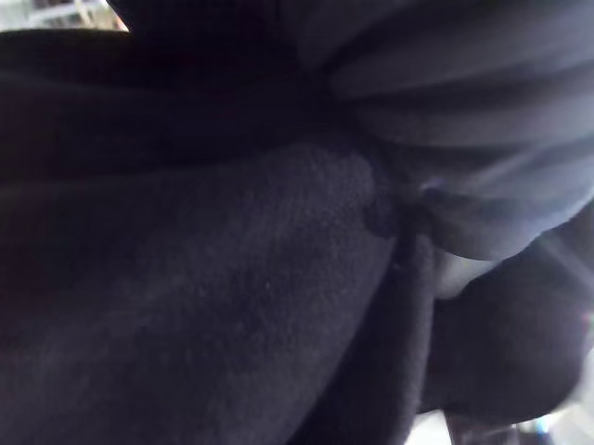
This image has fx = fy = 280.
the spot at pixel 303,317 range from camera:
67 mm
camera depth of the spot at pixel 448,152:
65 mm
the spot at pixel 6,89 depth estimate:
73 mm
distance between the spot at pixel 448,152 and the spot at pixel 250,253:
52 mm
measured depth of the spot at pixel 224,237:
63 mm
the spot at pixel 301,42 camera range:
62 mm
